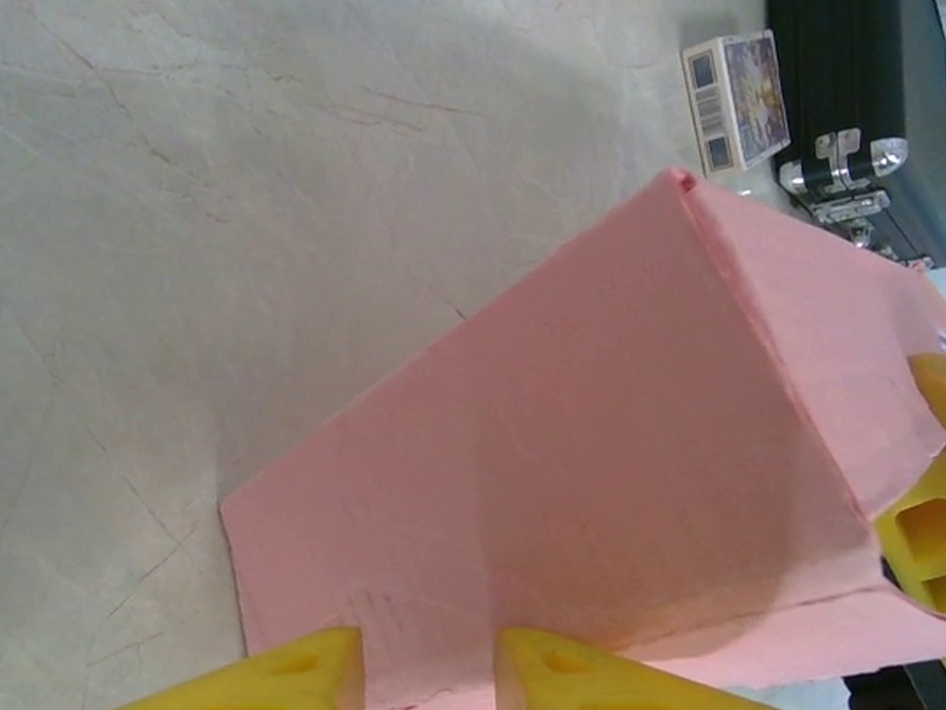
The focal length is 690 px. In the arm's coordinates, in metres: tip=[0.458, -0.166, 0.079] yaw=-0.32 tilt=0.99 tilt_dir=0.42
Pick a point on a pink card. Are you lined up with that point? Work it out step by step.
Pink card: at (643, 458)
Spot straight below the gripper: (206, 620)
Error right in the picture ≈ 0.000 m
Error up in the picture ≈ 0.026 m
Picture right, in the arm's axes = (cos(yaw), sin(yaw)) = (cos(-0.32), sin(-0.32)) = (0.949, -0.315)
Picture up, in the arm's axes = (-sin(yaw), cos(yaw)) = (0.315, 0.949)
Move = error right × picture right + error up × picture up = 0.000 × (0.949, -0.315) + 0.026 × (0.315, 0.949) = (0.008, 0.025) m
Goal = tip + move = (0.458, -0.166) + (0.008, 0.025) = (0.466, -0.141) m
Length of the move = √(0.008² + 0.025²) = 0.026 m
Lined up (within 0.02 m)? 0.026 ≥ 0.02, so no
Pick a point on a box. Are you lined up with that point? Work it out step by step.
Box: at (730, 71)
Spot straight below the gripper: (206, 620)
Error right in the picture ≈ 0.234 m
Error up in the picture ≈ 0.215 m
Picture right, in the arm's axes = (cos(yaw), sin(yaw)) = (cos(-0.32), sin(-0.32)) = (0.949, -0.315)
Picture up, in the arm's axes = (-sin(yaw), cos(yaw)) = (0.315, 0.949)
Move = error right × picture right + error up × picture up = 0.234 × (0.949, -0.315) + 0.215 × (0.315, 0.949) = (0.290, 0.130) m
Goal = tip + move = (0.458, -0.166) + (0.290, 0.130) = (0.748, -0.036) m
Length of the move = √(0.290² + 0.130²) = 0.318 m
Lined up (within 0.02 m)? 0.318 ≥ 0.02, so no
